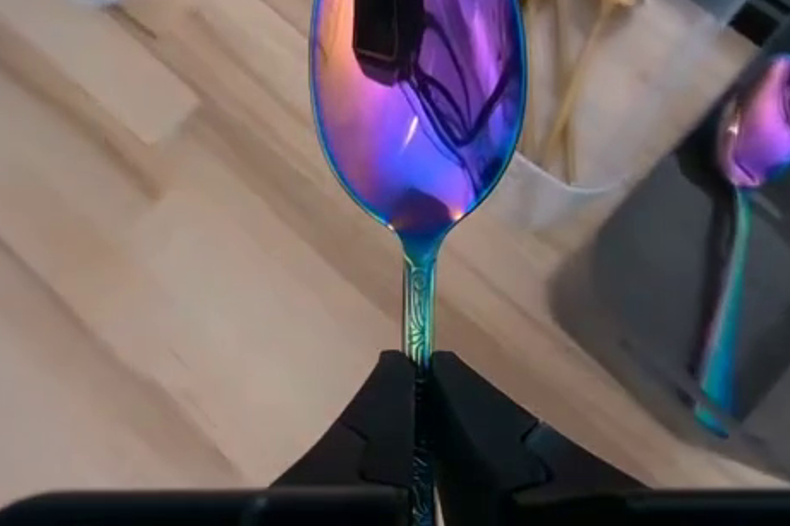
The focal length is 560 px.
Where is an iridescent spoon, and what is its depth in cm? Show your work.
Pixel: (761, 129)
Edge pixels: (699, 378), (779, 56)
Size in the image = √((779 − 699)² + (378 − 56)²) = 332 px
Real size ≈ 17.2 cm
Distance from the camera = focal length × real size ÷ size in the image = 560 × 17.2 ÷ 332 = 29.0 cm
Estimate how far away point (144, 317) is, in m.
0.297
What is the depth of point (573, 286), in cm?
30.1
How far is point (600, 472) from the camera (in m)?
0.063
